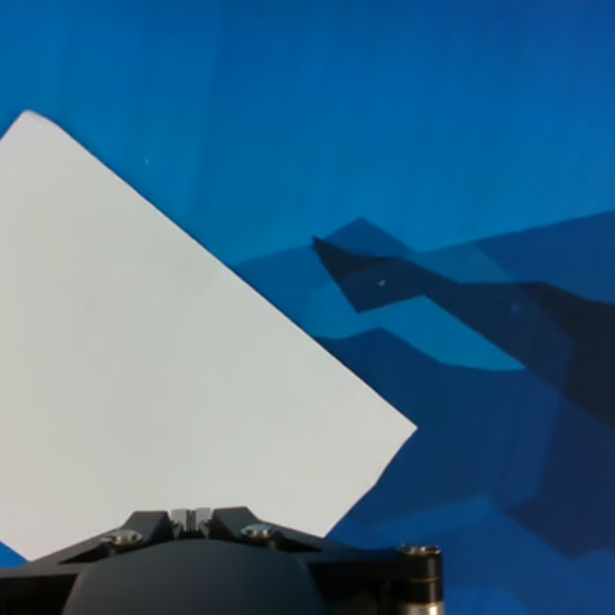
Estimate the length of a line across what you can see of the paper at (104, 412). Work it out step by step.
Real span ≈ 21.1 cm
Opposite edges: (1, 540), (223, 267)
Apparent span = sqrt((223 - 1)^2 + (540 - 267)^2) = 352 px
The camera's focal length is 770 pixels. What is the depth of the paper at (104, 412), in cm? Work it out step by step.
Distance = focal length * real span / apparent span = 770 * 21.1 / 352 = 46.2 cm
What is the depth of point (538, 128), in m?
0.45
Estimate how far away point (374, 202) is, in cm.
44.7
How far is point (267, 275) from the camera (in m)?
0.45
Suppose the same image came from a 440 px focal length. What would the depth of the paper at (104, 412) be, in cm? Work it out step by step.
Distance = focal length * real span / apparent span = 440 * 21.1 / 352 = 26.4 cm
